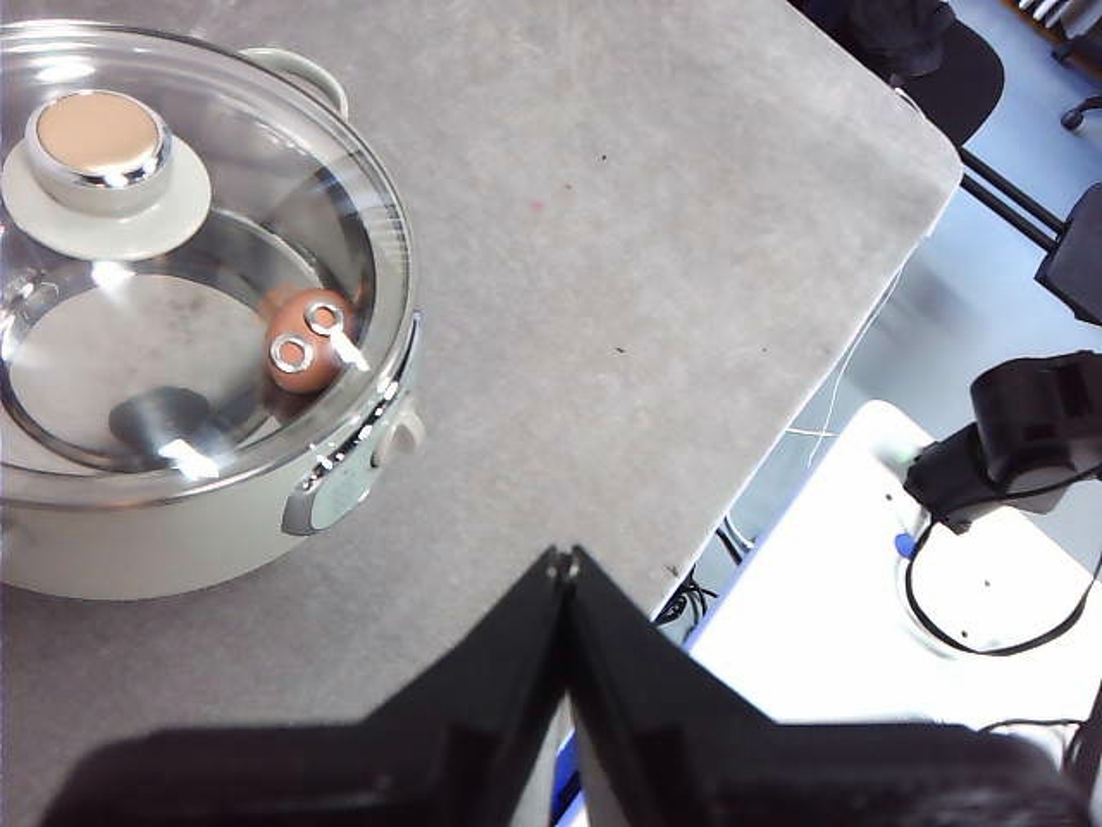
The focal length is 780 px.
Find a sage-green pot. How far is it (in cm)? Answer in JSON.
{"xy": [155, 526], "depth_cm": 29.9}
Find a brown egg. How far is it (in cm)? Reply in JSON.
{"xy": [297, 317], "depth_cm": 33.4}
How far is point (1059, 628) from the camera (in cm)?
55.9
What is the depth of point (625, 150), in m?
0.662
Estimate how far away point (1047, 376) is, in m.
0.507
